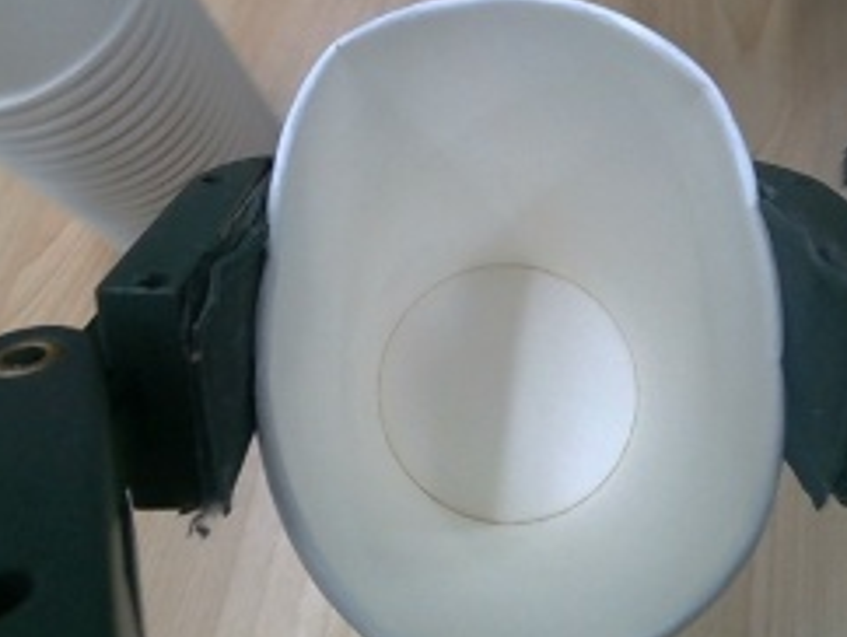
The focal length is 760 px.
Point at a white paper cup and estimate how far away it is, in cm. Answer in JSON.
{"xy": [519, 383], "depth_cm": 13.9}
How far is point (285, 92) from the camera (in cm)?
27.6
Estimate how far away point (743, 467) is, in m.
0.088
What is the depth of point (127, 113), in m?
0.186
